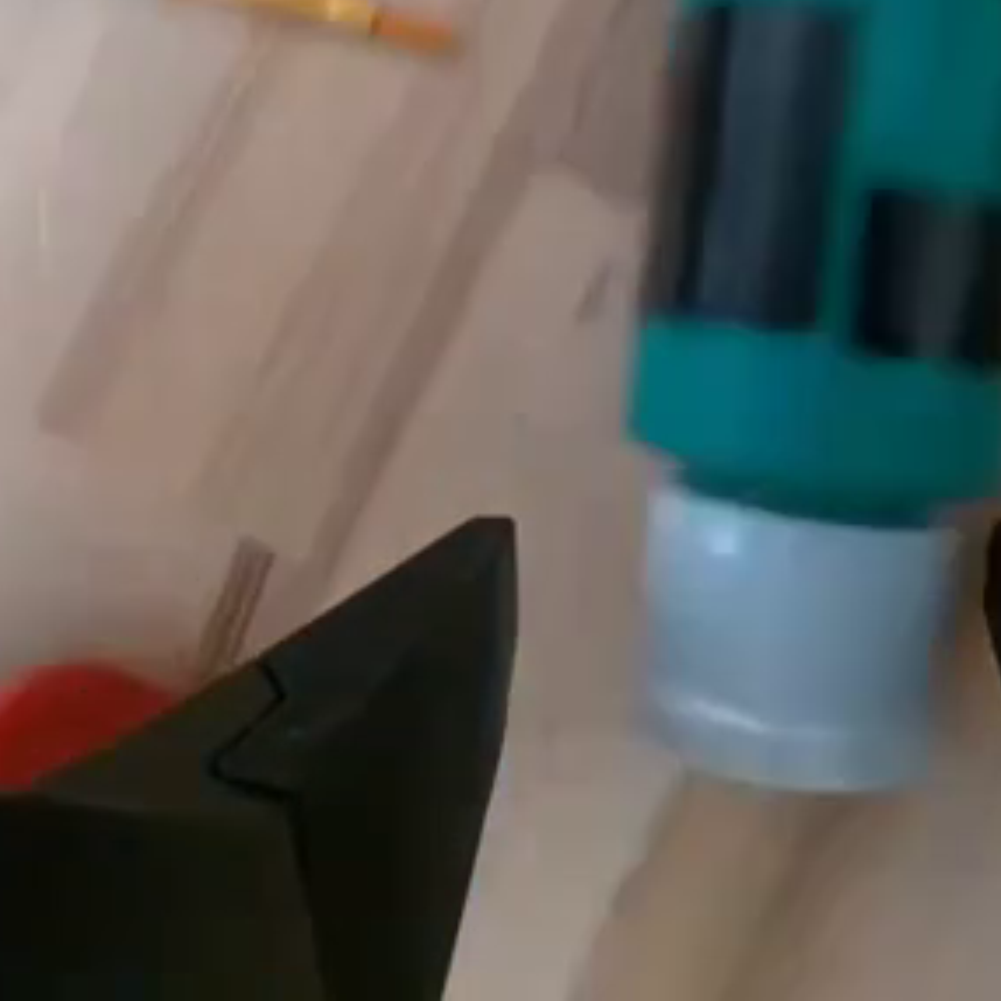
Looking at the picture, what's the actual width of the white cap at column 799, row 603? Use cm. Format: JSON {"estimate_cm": 2.5}
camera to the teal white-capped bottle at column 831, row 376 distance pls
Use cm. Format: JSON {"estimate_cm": 8.9}
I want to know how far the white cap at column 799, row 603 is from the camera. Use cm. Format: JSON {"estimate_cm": 9.3}
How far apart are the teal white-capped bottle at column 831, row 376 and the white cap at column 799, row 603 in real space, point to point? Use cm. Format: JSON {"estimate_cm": 1.9}
